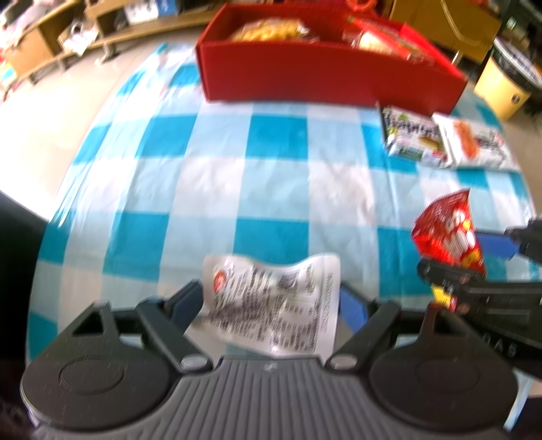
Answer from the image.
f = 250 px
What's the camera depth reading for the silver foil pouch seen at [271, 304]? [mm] Its depth is about 135 mm.
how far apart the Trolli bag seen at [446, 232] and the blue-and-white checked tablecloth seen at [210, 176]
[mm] roughly 188 mm
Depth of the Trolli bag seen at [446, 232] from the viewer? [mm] Its depth is about 146 mm.
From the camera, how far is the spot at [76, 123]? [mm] Close to 618 mm.
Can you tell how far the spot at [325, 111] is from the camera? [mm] 232 mm.
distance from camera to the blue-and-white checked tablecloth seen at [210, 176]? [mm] Roughly 203 mm.
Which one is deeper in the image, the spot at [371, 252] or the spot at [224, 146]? It would be the spot at [224, 146].
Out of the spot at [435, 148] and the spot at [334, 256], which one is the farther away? That's the spot at [435, 148].
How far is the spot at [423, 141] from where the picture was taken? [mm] Estimated at 203 mm.
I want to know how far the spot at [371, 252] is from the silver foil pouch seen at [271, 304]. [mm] They're about 93 mm apart.
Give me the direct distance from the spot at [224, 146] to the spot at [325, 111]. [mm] Roughly 108 mm in a straight line.
